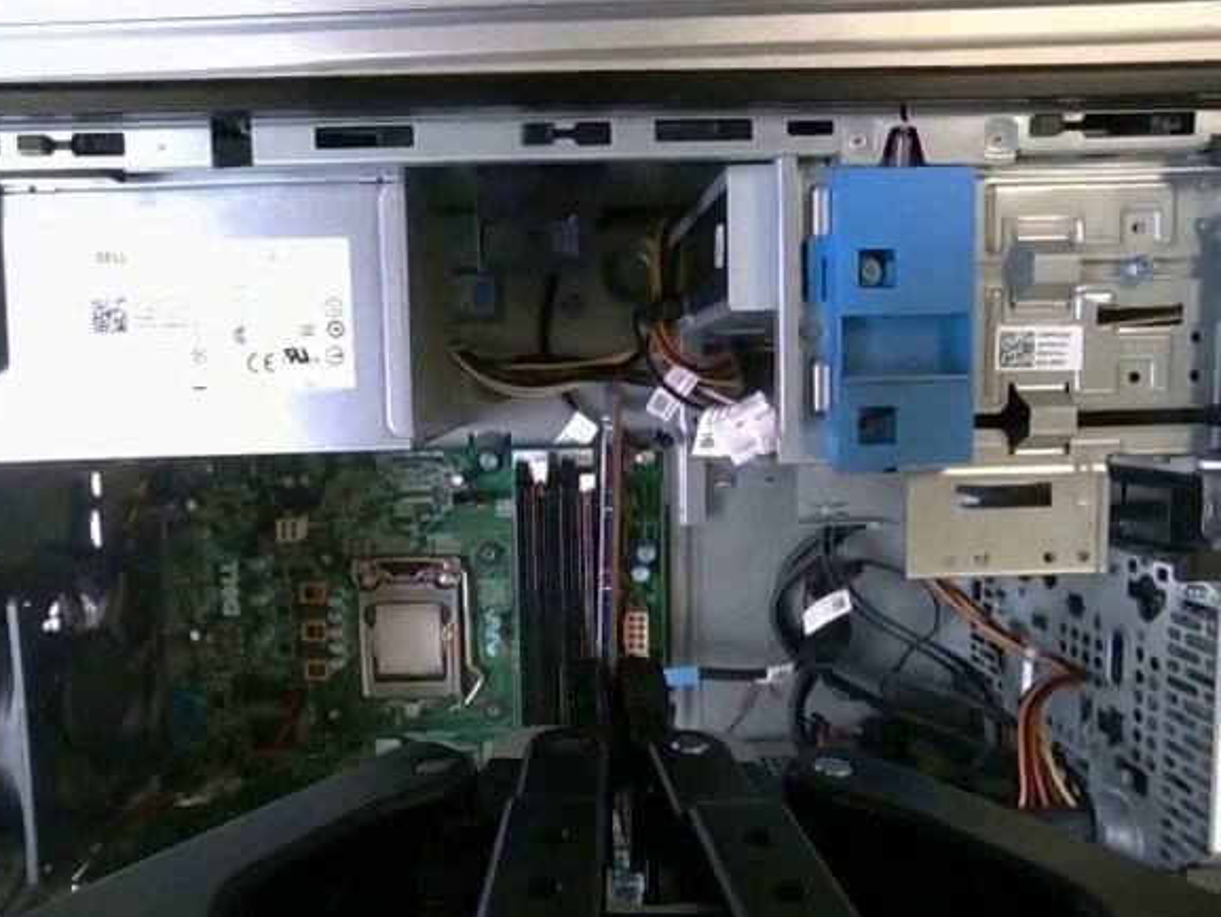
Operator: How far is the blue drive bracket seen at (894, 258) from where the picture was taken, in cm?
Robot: 22.8
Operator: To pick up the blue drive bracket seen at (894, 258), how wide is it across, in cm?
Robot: 4.1
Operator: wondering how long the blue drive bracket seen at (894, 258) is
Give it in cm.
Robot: 8.1
